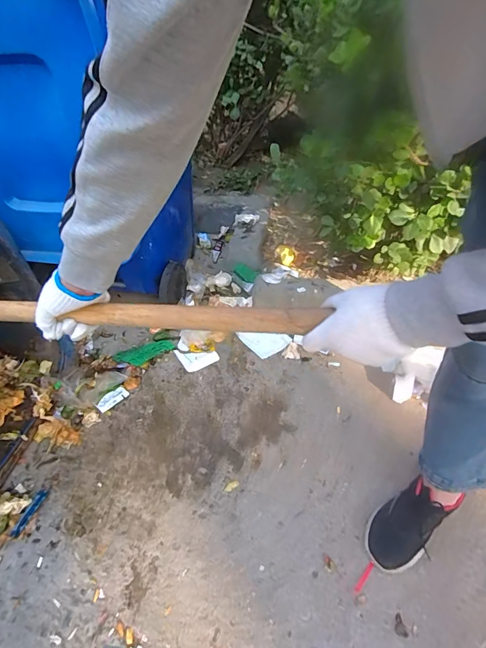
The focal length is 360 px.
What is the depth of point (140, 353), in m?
1.188
